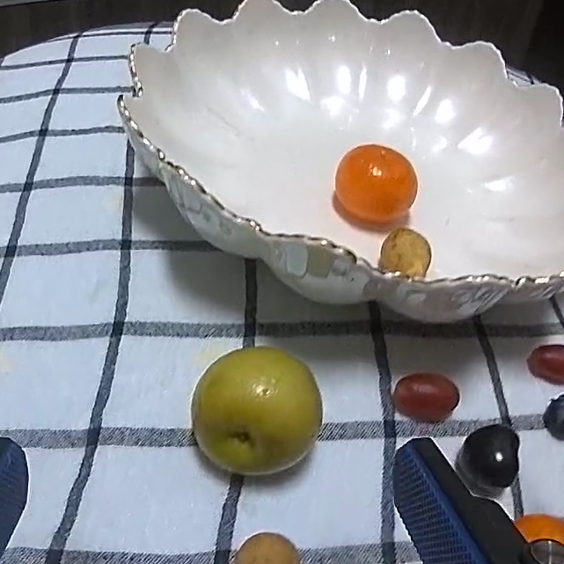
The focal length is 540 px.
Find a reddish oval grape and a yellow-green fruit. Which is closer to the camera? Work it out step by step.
Reddish oval grape: at (428, 398), depth ≈ 21.2 cm
Yellow-green fruit: at (258, 409), depth ≈ 17.6 cm
Depths: 17.6 < 21.2
Closer to the camera: yellow-green fruit
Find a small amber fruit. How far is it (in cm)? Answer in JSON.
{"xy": [375, 183], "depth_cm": 26.5}
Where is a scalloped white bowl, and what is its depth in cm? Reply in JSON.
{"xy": [248, 112], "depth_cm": 34.2}
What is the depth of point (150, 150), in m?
0.229
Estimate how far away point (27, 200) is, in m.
0.293
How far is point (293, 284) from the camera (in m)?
0.217
